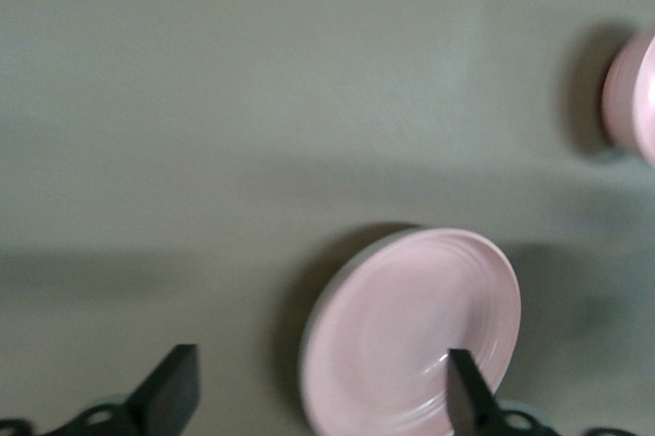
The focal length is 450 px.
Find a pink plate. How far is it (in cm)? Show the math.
Position in the image: (424, 293)
Edge pixels: (319, 435), (496, 246)
Apparent size = sqrt((496 - 319)^2 + (435 - 246)^2) = 259 px
Physical size ≈ 19.7 cm
Depth = focal length * physical size / apparent size = 450 * 19.7 / 259 = 34.2 cm
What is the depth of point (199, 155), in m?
0.292
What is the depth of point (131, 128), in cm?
27.5
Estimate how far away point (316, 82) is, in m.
0.312
